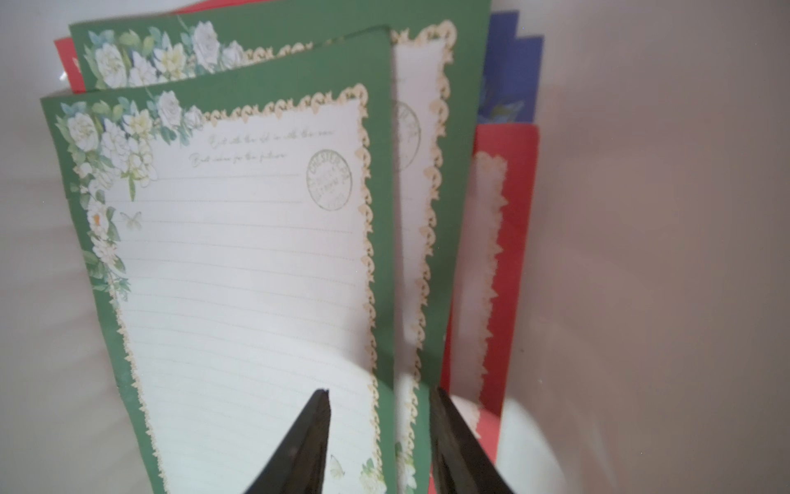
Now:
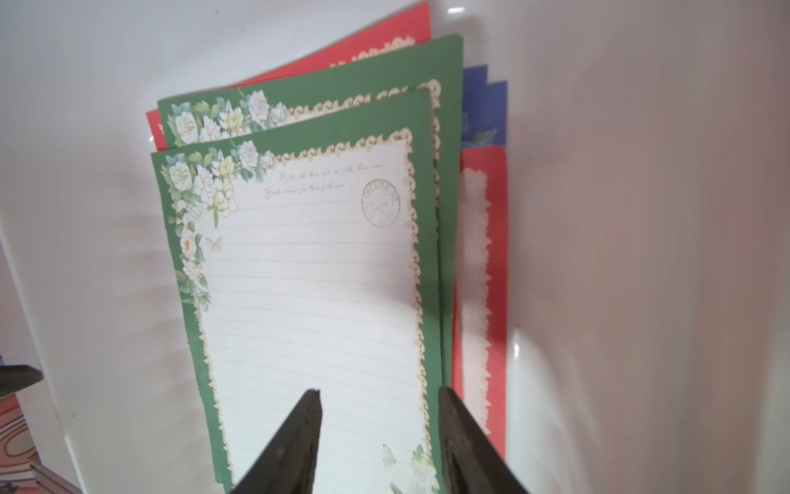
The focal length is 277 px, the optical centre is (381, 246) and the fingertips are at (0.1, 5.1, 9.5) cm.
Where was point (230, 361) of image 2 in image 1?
[156, 358]
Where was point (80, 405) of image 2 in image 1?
out of view
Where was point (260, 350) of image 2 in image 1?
[191, 349]
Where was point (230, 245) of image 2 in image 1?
[151, 222]
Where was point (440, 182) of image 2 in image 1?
[443, 167]
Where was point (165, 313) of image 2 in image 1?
[78, 306]
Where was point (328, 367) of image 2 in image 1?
[271, 369]
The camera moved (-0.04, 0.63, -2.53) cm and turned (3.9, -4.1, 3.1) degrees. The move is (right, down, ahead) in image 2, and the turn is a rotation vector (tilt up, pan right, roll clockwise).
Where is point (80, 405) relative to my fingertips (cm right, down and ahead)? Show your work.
In image 1: out of view, so can't triangulate
Depth ≈ 15.7 cm
Right of the camera ≈ -17.1 cm
Down from the camera ≈ 8.5 cm
Offset = (right, down, depth) − fingertips = (-17.1, 8.5, 15.7) − (0.1, 5.1, 9.5) = (-17.2, 3.4, 6.2) cm
Is that point where the fingertips would close? no
